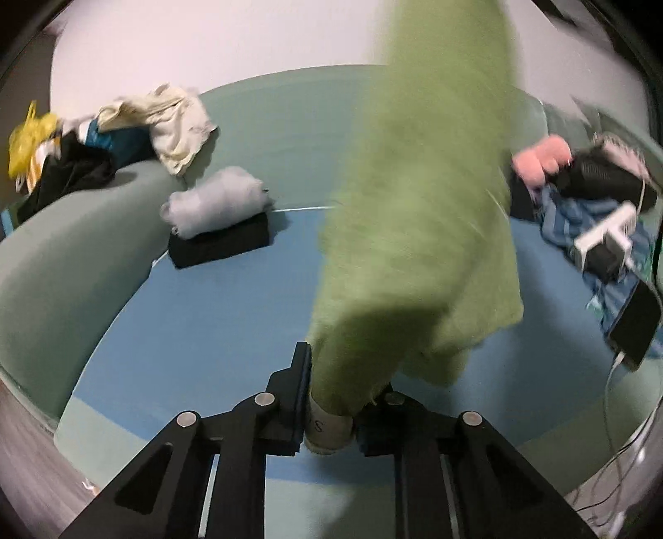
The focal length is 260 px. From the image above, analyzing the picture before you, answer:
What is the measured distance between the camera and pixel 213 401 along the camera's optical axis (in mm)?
258

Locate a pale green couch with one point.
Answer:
(74,244)

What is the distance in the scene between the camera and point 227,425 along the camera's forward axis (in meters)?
0.06

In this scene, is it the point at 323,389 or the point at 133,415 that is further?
the point at 133,415

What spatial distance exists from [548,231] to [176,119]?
37.52 inches

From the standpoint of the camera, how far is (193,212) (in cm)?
41.6

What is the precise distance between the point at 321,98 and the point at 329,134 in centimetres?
9.5

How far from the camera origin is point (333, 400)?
0.249 feet

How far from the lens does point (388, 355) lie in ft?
0.21

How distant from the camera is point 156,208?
0.51 meters

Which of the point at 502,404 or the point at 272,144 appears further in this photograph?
the point at 272,144

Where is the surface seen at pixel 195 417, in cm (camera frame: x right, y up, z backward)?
(-4.4, -4.5, -6.5)

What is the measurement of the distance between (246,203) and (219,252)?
0.374ft

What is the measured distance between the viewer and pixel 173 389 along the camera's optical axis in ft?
0.89

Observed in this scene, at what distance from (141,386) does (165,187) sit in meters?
0.51

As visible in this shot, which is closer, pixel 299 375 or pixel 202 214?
pixel 299 375

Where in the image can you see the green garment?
(422, 215)

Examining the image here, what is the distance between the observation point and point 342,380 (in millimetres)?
71

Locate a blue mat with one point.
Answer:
(199, 331)

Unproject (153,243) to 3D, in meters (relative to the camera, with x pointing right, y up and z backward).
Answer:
(-0.427, 0.082, -0.500)
